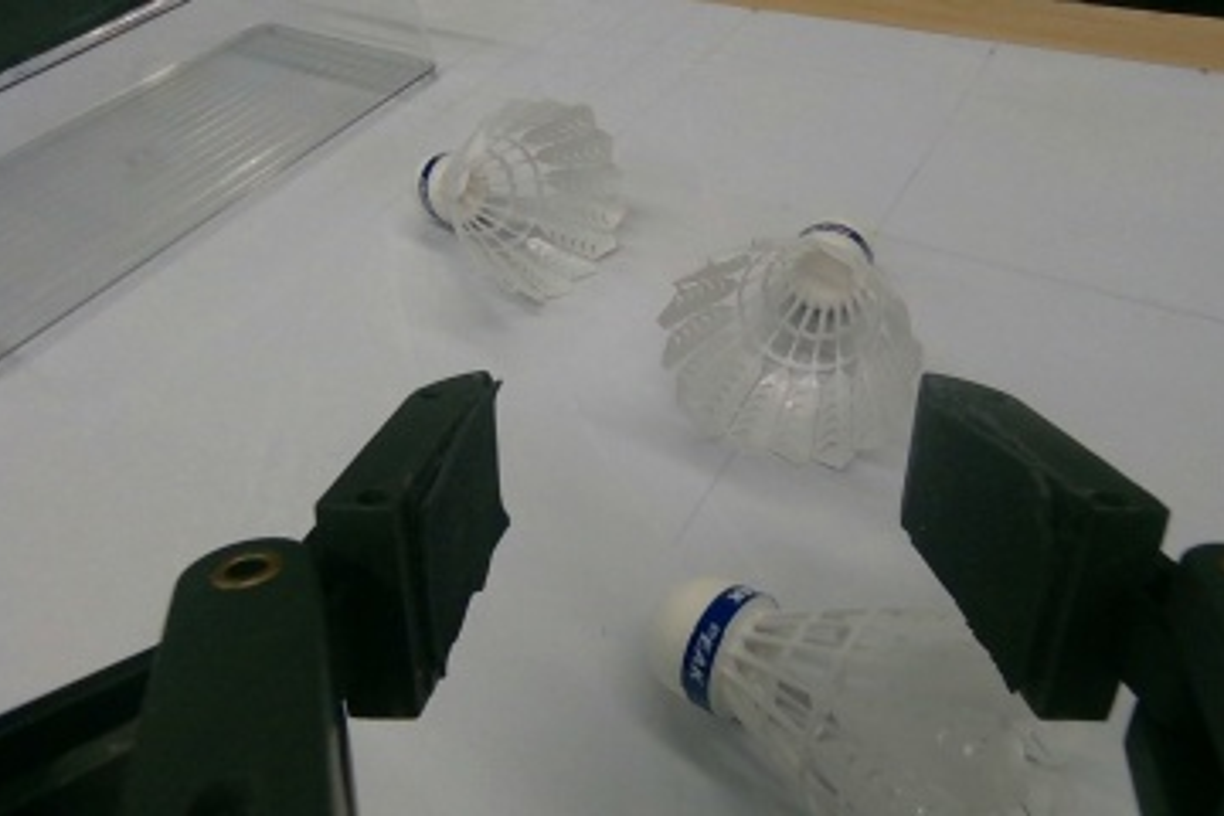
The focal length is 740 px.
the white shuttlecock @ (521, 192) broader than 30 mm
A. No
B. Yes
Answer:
B
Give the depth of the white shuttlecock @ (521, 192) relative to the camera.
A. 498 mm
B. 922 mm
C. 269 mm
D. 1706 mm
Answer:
C
